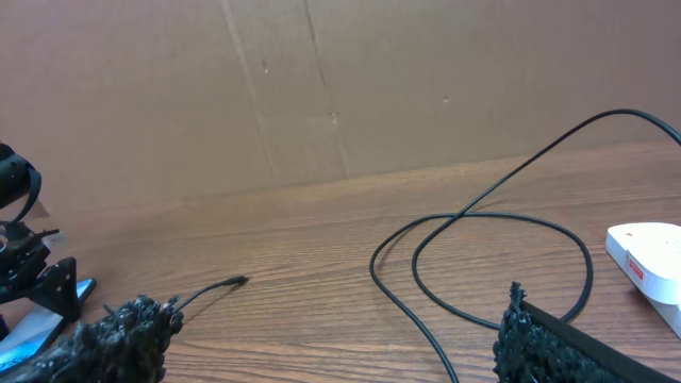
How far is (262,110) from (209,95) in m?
0.108

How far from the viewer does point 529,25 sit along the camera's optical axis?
49.3 centimetres

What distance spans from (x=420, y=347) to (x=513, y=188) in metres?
0.291

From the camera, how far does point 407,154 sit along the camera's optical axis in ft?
2.022

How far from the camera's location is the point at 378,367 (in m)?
0.285

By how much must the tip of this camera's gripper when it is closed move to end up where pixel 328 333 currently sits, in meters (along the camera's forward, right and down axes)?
(0.236, -0.009, 0.103)

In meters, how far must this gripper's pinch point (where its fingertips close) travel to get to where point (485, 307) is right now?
0.266

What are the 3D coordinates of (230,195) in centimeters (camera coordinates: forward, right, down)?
(72.3, -22.4, 1.1)

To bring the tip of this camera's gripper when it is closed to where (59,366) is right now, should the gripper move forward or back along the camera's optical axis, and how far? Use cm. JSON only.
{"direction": "back", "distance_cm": 3.7}

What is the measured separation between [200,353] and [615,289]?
39.0 centimetres

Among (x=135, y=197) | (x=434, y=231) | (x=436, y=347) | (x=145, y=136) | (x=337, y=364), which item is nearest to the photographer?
(x=436, y=347)

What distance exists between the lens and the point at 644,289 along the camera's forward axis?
260mm

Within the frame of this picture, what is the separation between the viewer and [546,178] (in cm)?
48.6

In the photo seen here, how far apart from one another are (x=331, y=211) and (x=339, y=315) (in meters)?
0.224

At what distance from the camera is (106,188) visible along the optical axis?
0.813 m

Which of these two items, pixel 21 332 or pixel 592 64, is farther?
pixel 592 64

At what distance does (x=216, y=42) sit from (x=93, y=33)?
256 millimetres

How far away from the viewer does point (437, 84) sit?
0.555m

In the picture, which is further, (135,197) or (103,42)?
(135,197)

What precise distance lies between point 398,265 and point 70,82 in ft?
2.491

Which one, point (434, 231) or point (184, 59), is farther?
point (184, 59)

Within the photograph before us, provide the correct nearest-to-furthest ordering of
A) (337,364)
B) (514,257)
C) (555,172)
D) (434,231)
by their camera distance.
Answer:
(337,364)
(514,257)
(434,231)
(555,172)

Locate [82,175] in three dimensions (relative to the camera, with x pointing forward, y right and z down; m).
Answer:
(0.810, -0.604, -0.035)

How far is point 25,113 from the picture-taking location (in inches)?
30.22

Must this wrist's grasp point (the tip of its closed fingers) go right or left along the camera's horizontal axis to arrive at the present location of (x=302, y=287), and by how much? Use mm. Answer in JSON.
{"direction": "left", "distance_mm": 40}

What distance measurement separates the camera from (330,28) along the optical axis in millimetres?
554

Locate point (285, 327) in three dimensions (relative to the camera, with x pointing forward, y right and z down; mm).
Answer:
(351, -53, 140)
